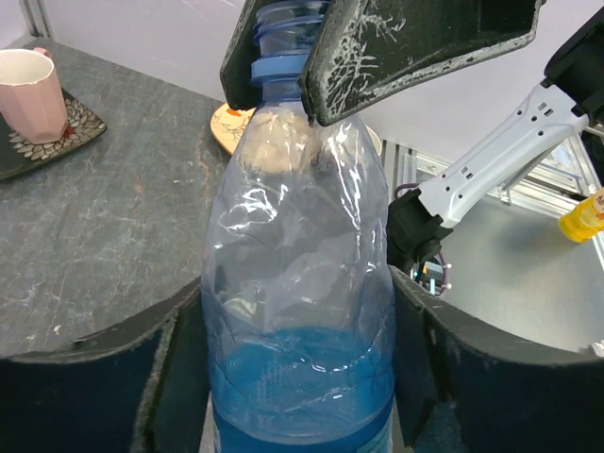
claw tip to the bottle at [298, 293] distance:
0.052 m.
